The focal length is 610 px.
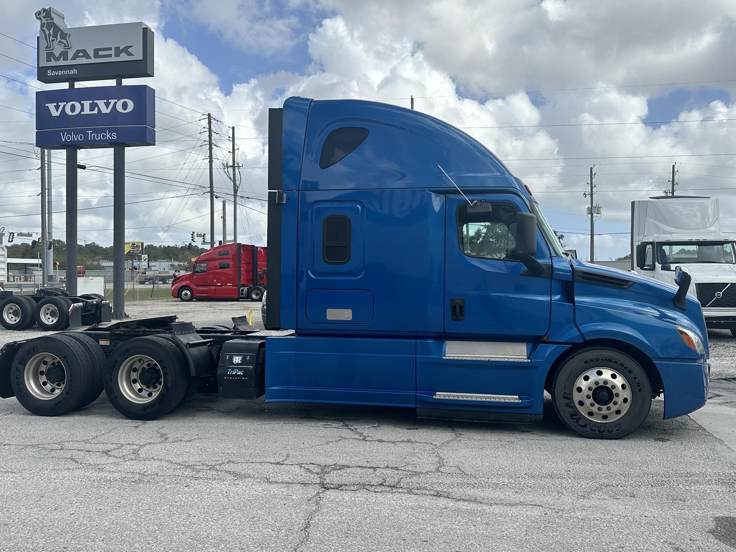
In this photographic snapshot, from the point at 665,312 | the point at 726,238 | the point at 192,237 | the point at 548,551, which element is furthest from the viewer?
the point at 192,237

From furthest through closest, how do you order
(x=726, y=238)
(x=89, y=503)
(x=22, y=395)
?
(x=726, y=238)
(x=22, y=395)
(x=89, y=503)

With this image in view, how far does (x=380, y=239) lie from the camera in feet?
20.3

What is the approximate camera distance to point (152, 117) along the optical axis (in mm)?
20719

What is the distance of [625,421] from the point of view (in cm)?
580

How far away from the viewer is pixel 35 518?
394 centimetres

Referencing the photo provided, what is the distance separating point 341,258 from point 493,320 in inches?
65.2

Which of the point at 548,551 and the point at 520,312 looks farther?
the point at 520,312

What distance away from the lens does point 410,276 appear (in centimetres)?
611

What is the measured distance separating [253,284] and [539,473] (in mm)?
28237

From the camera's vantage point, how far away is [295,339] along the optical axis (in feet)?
21.1

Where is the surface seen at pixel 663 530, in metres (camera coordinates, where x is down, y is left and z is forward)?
(1.59, -1.85, 3.79)

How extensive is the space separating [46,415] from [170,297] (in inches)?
1368

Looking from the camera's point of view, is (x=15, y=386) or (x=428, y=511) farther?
(x=15, y=386)

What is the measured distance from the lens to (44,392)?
23.0 ft

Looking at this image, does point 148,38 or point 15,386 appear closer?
point 15,386

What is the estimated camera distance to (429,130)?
20.3 feet

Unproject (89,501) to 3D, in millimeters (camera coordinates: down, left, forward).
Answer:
(1573, 1939, 4227)

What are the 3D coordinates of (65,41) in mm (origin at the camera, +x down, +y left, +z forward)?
(-8030, 10368, 20781)

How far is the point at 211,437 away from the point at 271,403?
5.38ft

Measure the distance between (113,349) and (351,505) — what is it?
4261 millimetres

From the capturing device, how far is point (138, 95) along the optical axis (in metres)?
20.2

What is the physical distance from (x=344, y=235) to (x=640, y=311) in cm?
297
